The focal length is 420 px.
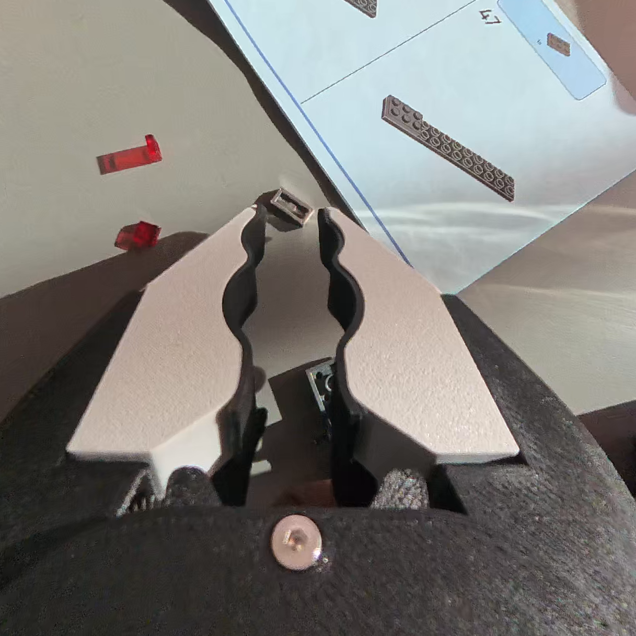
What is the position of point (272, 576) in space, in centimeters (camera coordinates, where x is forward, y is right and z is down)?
(5.3, -0.6, 2.8)

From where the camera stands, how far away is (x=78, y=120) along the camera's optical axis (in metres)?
0.151

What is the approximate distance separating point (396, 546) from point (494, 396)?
0.112ft

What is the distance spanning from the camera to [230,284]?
0.319ft

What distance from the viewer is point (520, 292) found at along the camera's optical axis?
0.167m

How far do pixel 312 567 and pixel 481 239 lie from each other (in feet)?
0.464

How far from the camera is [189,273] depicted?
0.099 metres

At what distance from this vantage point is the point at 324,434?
16.0 cm

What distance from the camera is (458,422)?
0.074 m

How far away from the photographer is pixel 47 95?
15.0 cm

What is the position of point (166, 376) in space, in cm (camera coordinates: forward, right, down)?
(7.7, -2.7, 1.0)

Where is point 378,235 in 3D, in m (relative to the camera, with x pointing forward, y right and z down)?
(0.161, 0.023, -0.033)

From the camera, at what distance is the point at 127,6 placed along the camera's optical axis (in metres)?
0.153

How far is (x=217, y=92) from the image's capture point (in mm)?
156

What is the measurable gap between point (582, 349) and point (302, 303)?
10.7 cm

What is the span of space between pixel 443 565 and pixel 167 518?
0.033 m
